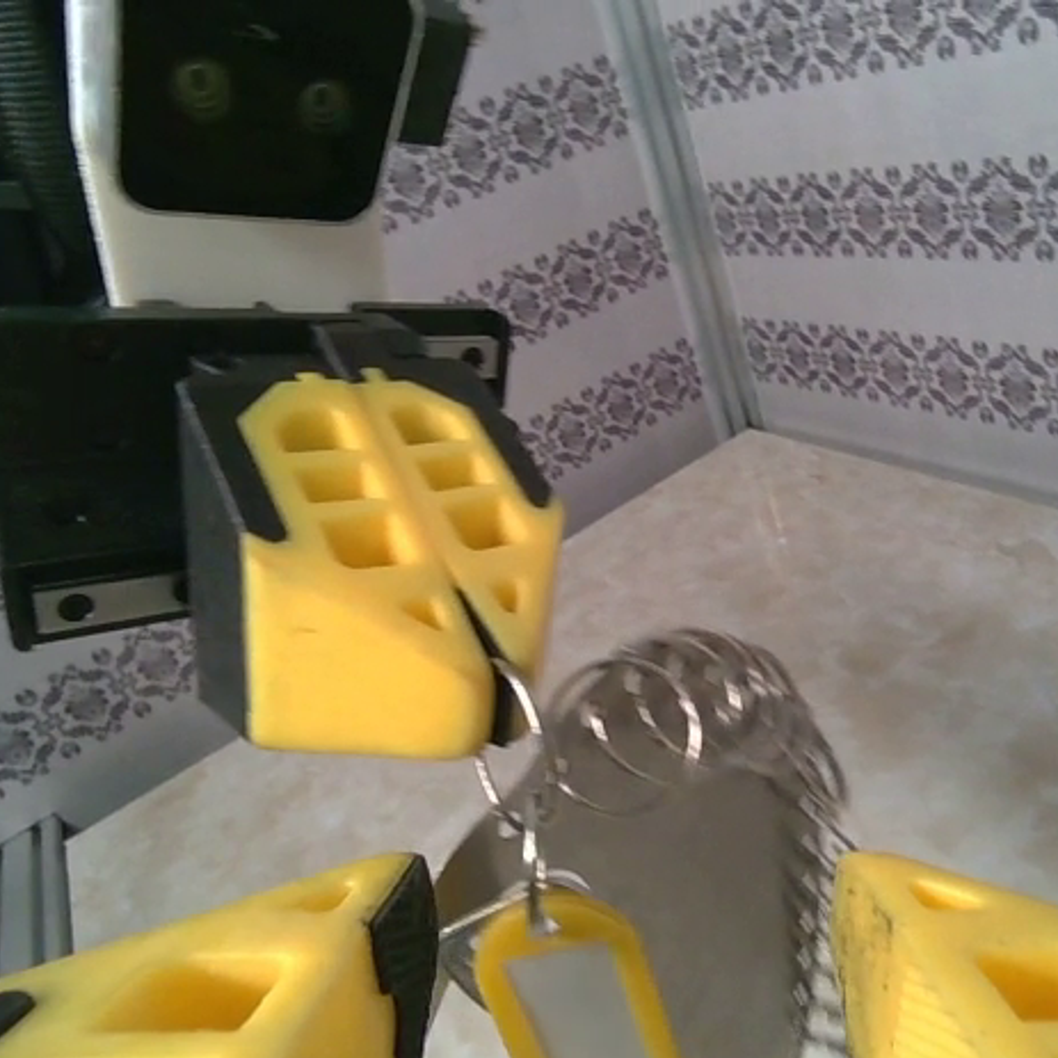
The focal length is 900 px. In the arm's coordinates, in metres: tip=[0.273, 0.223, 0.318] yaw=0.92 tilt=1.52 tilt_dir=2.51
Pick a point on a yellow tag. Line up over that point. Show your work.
Yellow tag: pixel (570, 1008)
Where the gripper would land: below the image
Error right in the image: about -0.019 m
Error up in the image: about 0.012 m
Image right, in the arm's axes = (cos(yaw), sin(yaw)) = (cos(0.92), sin(0.92)) = (0.606, 0.796)
Image up, in the arm's axes = (-sin(yaw), cos(yaw)) = (-0.796, 0.606)
Move = error right * image right + error up * image up = -0.019 * (0.606, 0.796) + 0.012 * (-0.796, 0.606) = (-0.021, -0.008) m
New position = tip + move = (0.273, 0.223) + (-0.021, -0.008) = (0.252, 0.215) m
Distance to move = sqrt((-0.021)^2 + (-0.008)^2) = 0.022 m
Lined up before moving (within 0.02 m)? 0.022 >= 0.02, so no
